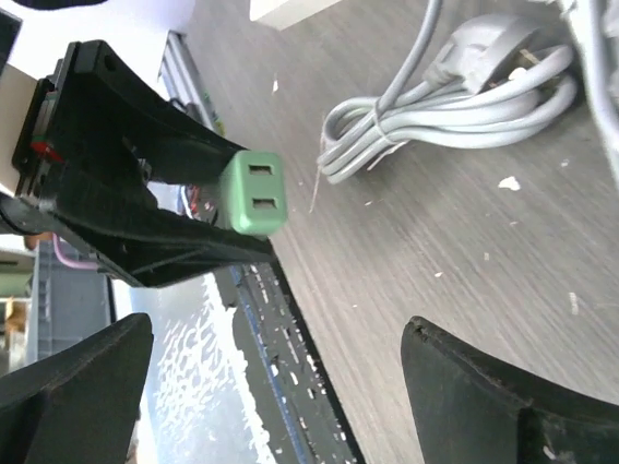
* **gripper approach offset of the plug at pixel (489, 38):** 0.113 m
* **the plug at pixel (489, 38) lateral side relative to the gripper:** right
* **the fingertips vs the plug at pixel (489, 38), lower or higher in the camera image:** lower
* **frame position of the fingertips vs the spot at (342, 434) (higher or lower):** higher
